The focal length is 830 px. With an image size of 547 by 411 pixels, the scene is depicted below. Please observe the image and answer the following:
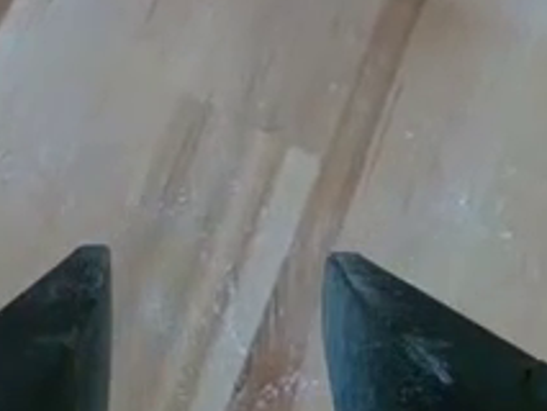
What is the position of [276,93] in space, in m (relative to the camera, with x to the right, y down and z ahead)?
(0.000, -0.029, 0.213)

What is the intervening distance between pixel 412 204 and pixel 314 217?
26 millimetres

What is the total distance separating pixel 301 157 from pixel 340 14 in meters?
0.04

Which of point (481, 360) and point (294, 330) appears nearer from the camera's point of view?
point (481, 360)

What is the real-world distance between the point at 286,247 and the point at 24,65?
7.8 centimetres

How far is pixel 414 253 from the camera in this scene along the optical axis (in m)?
0.22

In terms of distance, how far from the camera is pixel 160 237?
199 millimetres

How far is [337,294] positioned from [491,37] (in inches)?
5.87

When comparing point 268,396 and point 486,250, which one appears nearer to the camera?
point 268,396

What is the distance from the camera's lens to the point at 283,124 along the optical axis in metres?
0.21

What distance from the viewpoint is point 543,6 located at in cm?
23.9

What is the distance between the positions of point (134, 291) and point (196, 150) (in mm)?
38

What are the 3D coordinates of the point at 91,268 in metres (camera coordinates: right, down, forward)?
(-0.022, 0.008, 0.099)

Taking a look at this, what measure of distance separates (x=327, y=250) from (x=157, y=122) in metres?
0.05

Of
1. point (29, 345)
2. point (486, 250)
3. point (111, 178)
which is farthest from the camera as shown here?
point (486, 250)

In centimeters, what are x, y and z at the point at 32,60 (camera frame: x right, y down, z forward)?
(-5.9, -3.5, 19.6)

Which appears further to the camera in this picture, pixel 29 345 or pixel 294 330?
pixel 294 330

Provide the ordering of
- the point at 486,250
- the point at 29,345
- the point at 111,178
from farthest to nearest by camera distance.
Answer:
1. the point at 486,250
2. the point at 111,178
3. the point at 29,345

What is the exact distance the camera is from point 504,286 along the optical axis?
0.22 meters

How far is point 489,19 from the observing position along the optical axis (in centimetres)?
23.3

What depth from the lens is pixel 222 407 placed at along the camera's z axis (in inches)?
7.79

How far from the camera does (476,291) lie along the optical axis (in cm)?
22.1

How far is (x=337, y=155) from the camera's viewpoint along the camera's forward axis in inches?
8.49
